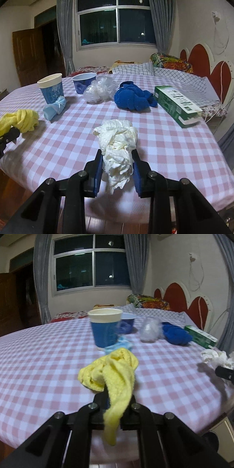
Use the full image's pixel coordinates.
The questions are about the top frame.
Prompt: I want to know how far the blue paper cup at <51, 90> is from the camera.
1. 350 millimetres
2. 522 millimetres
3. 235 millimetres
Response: 3

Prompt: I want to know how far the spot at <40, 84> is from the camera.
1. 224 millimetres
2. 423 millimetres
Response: 1

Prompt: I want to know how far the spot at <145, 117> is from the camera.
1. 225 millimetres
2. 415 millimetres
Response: 1

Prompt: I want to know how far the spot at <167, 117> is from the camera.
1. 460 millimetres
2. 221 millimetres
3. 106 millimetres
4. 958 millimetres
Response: 2

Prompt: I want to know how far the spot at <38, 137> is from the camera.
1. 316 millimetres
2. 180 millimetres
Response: 2

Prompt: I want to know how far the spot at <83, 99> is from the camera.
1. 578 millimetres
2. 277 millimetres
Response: 2

